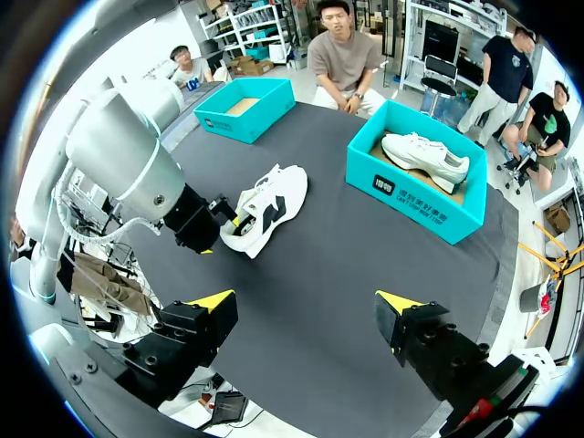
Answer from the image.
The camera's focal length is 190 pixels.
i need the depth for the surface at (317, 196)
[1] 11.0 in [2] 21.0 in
[2]

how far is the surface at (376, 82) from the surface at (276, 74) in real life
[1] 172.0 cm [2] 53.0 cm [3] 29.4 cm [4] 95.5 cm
[1]

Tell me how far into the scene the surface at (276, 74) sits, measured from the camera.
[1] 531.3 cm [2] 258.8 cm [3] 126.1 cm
[2]

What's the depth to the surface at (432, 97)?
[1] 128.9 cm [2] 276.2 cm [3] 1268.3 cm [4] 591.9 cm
[1]

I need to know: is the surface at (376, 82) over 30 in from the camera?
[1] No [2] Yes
[2]

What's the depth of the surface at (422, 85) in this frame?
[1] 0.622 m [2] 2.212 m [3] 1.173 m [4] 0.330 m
[3]

